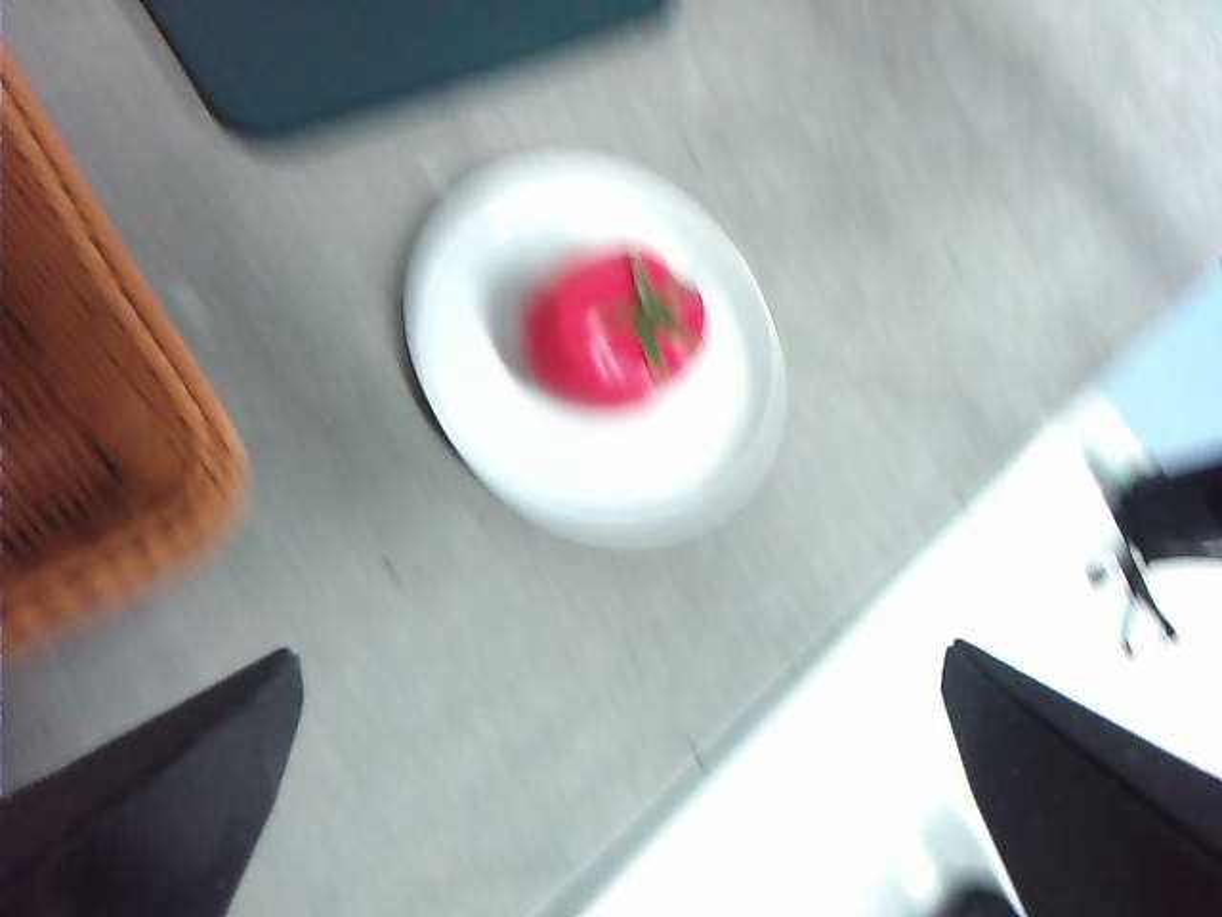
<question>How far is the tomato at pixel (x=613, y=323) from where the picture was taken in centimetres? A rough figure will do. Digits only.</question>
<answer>36</answer>
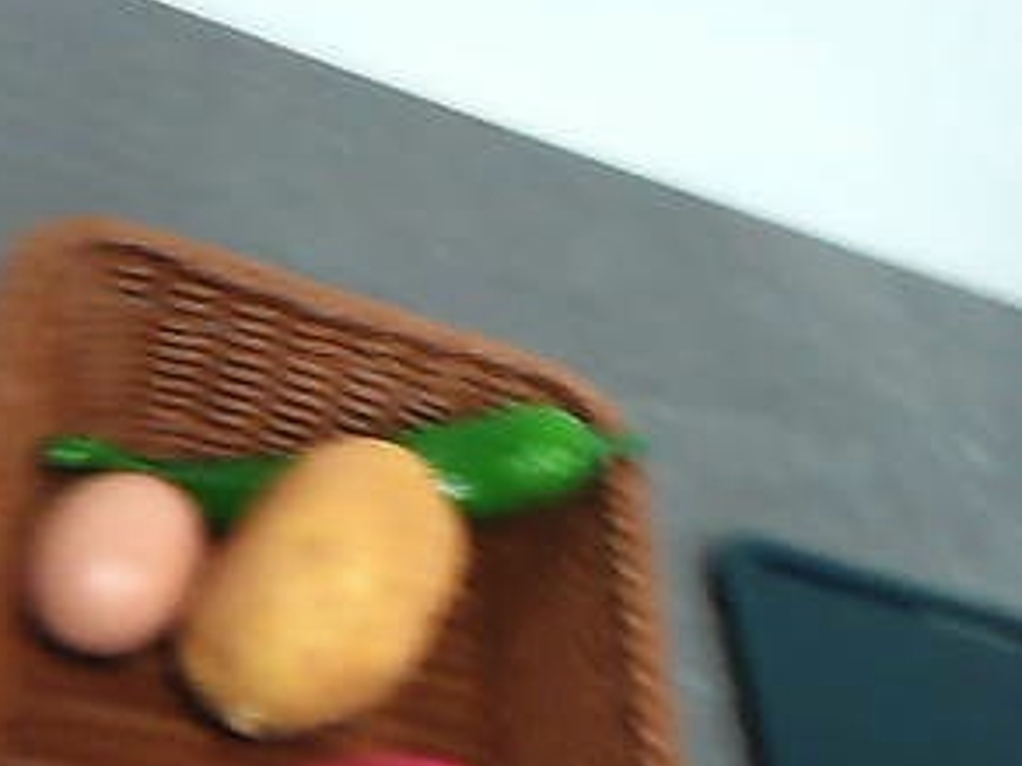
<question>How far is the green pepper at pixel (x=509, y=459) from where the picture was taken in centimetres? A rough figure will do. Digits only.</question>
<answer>47</answer>
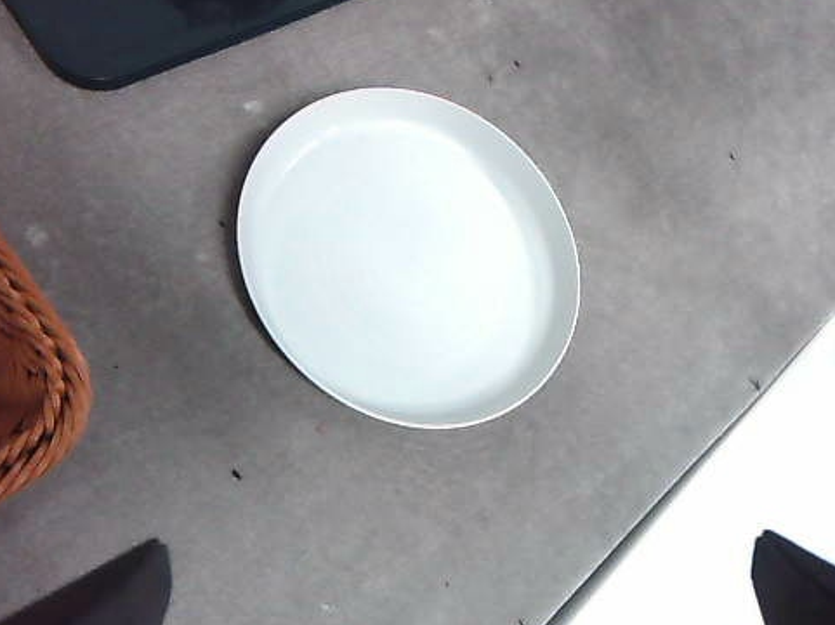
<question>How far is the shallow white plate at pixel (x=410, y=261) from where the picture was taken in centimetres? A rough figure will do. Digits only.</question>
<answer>42</answer>
